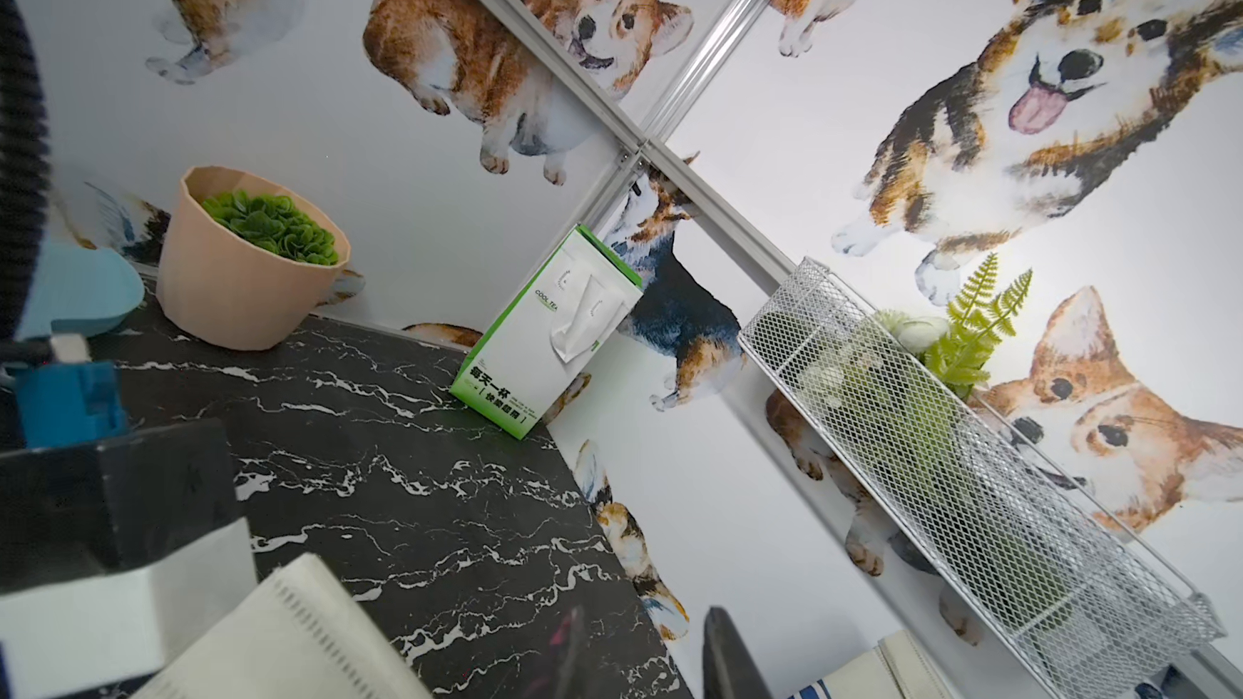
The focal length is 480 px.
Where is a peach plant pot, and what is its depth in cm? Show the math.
Location: (236, 294)
Opposite edges: (216, 344), (278, 185)
Apparent size = √((278 - 216)² + (344 - 185)²) = 171 px
Real size ≈ 16.7 cm
Distance from the camera = focal length · real size / apparent size = 480 · 16.7 / 171 = 46.9 cm
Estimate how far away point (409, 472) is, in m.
0.512
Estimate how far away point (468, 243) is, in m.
0.723
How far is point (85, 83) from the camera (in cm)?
41.2
